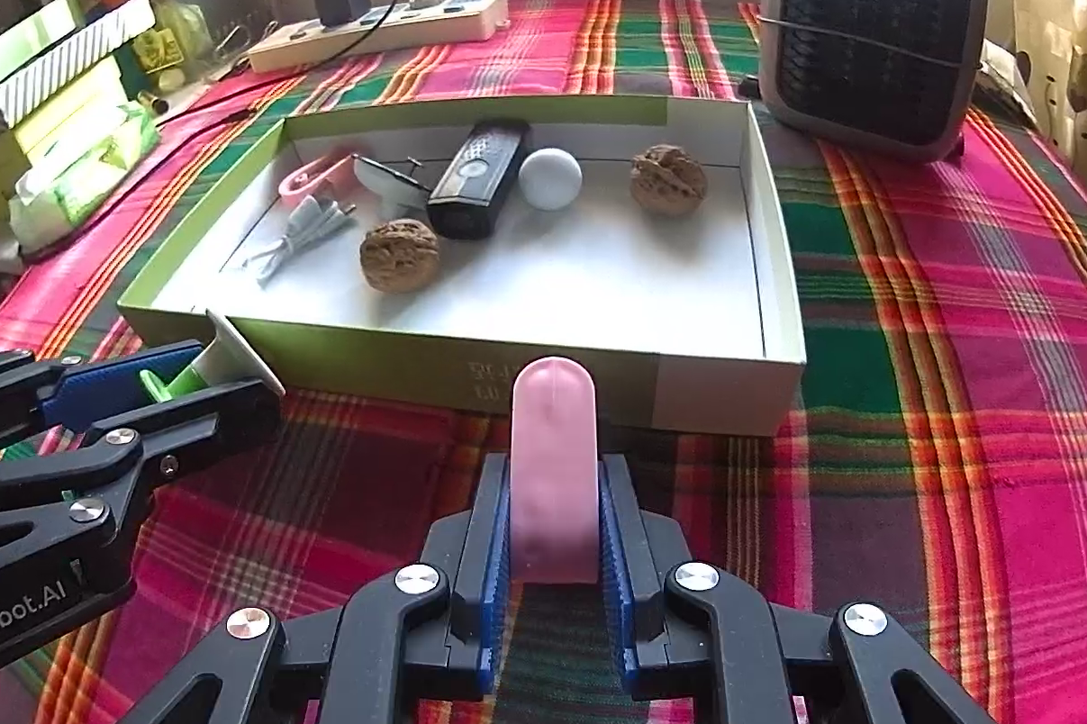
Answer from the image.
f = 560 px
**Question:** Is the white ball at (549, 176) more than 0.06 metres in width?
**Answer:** no

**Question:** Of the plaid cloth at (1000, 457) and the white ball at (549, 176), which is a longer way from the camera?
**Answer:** The white ball is the farther one.

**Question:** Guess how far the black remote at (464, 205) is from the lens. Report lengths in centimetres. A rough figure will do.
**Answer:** 20 centimetres.

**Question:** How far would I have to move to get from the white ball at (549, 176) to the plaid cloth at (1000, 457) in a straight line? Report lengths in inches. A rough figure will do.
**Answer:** Straight line: 8 inches.

